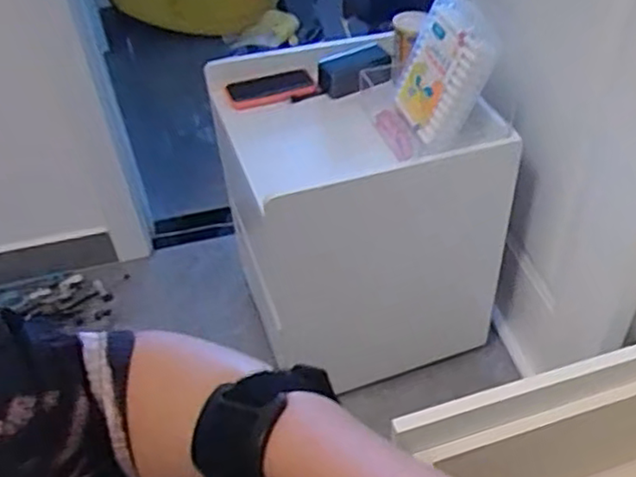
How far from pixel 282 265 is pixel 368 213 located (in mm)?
224

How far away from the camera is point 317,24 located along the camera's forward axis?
2.136 meters

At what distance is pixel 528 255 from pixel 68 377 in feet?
3.259

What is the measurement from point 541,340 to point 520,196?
29.4cm

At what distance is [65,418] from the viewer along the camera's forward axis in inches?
10.97

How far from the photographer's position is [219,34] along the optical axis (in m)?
2.318

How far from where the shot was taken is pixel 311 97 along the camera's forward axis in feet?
3.775

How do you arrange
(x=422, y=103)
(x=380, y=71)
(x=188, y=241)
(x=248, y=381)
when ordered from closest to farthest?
(x=248, y=381), (x=422, y=103), (x=380, y=71), (x=188, y=241)

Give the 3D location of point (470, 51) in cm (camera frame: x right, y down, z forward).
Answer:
(22.0, -26.9, 93.9)

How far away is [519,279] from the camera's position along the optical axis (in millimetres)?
1187

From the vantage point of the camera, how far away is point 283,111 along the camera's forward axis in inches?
45.72

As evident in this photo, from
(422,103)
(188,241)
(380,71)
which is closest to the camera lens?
(422,103)

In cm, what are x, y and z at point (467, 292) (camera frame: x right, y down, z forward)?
(29.2, 10.5, 126.2)

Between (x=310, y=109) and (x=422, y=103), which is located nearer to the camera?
(x=422, y=103)

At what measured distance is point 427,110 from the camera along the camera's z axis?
1.016 meters

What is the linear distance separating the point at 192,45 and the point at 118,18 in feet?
0.775

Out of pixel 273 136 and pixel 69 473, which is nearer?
pixel 69 473

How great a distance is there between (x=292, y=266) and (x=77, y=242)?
1.629 ft

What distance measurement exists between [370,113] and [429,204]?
192 millimetres

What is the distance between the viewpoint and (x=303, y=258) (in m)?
1.329

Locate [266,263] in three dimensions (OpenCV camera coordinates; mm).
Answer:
(-98, 50, 1344)

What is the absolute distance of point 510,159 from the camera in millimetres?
1032

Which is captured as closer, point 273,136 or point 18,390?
point 18,390
